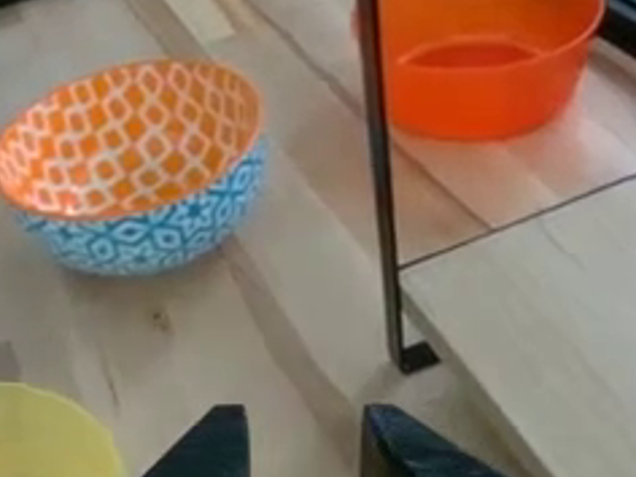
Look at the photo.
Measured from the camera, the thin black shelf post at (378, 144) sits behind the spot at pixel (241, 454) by 17.8 centimeters.
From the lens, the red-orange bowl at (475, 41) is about 49.5 centimeters away.
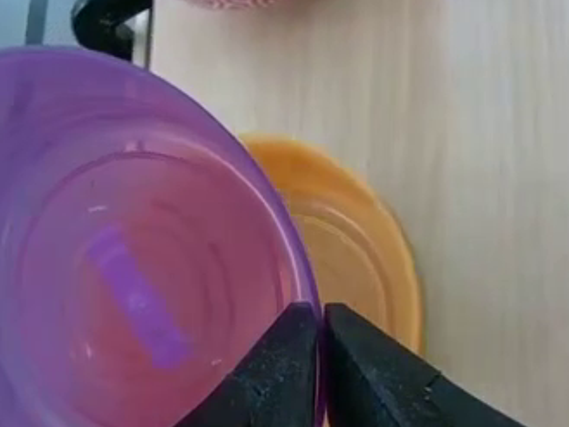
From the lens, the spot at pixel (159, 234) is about 13.5 centimeters away.
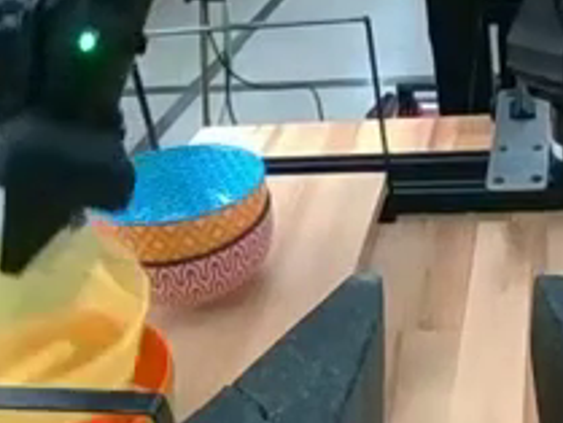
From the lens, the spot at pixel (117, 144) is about 42.7 centimeters away.
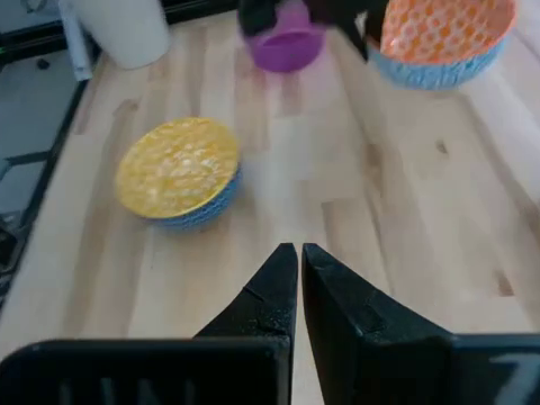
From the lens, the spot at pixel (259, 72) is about 49.6 centimeters away.
